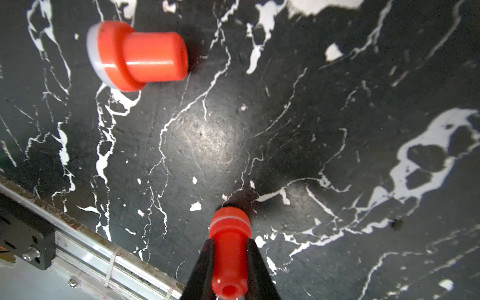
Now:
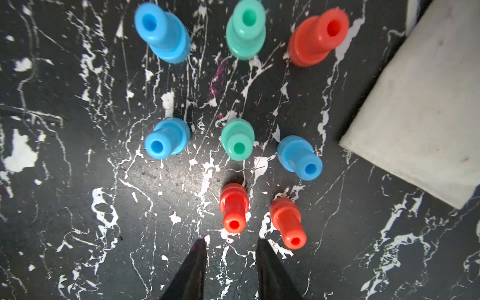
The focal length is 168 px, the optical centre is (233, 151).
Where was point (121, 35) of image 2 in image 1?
out of view
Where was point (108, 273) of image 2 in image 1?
[314, 262]
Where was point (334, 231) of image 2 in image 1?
out of view
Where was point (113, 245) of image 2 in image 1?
[370, 228]
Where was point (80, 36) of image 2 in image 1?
out of view
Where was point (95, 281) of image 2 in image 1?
[282, 264]
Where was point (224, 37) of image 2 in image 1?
out of view
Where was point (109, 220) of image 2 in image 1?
[413, 185]
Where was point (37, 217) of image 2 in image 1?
[270, 128]
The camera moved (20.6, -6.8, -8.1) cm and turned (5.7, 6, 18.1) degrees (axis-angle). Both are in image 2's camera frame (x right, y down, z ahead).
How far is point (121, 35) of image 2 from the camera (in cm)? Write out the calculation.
Match in image 1: out of view, so can't triangulate
Depth by eye ≈ 12.3 cm
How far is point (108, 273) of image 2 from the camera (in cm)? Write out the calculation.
Match in image 1: (314, 262)
Lens distortion: small, but non-square pixels can throw off triangulation
Depth by eye ≈ 19.2 cm
